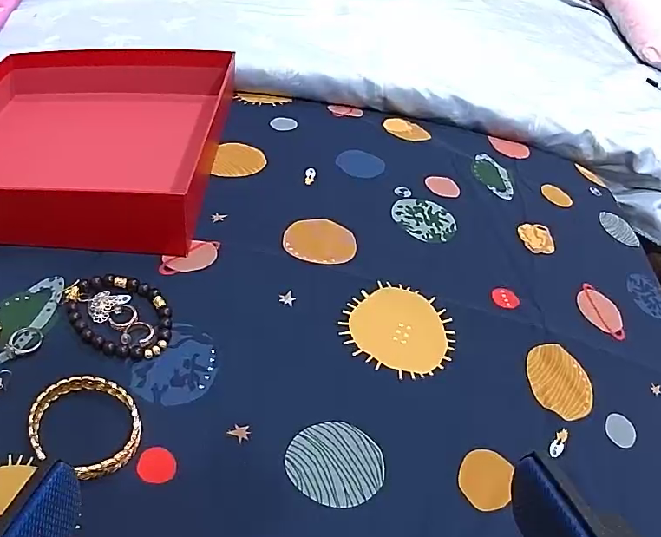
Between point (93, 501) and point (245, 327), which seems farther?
point (245, 327)

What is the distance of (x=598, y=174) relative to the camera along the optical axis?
21.76 inches

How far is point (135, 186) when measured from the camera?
382 millimetres

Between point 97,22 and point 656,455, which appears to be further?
point 97,22

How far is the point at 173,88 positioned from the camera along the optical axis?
49.3 centimetres

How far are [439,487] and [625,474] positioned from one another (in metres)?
0.124

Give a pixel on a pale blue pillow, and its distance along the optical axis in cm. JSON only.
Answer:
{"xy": [336, 17], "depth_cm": 63.0}

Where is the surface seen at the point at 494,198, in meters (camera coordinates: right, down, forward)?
(0.142, -0.062, 0.449)

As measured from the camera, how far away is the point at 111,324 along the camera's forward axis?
0.286 meters

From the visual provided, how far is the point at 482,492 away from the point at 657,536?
11.9cm

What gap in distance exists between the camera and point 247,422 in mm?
261

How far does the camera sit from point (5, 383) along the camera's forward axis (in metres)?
0.248

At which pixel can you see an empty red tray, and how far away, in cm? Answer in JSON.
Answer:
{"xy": [50, 222], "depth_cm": 30.8}

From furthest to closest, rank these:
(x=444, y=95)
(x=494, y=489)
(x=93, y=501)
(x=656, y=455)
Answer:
(x=444, y=95)
(x=656, y=455)
(x=494, y=489)
(x=93, y=501)

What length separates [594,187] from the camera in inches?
20.23

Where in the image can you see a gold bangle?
(85, 429)

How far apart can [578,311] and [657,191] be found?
0.318m

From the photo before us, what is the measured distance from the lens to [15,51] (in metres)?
0.468

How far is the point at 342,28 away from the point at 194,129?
0.866 feet

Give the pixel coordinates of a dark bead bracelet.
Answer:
(120,317)

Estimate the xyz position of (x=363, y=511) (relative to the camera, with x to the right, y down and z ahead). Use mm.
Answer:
(16, 113, 234)
